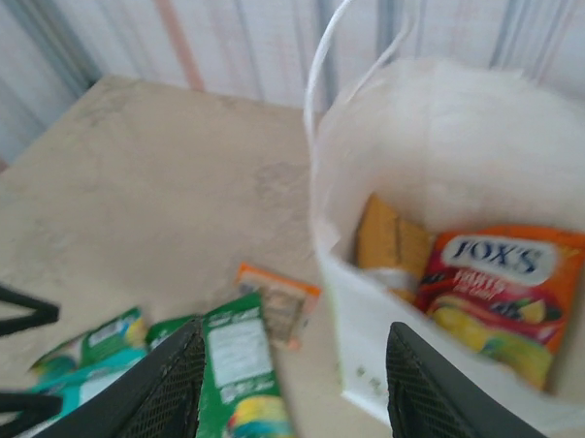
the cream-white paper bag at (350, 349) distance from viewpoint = 26.1 cm
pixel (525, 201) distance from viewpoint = 30.7 cm
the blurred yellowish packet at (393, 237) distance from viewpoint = 33.9 cm
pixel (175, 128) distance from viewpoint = 65.8 cm
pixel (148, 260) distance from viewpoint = 51.3 cm
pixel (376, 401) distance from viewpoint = 34.4 cm
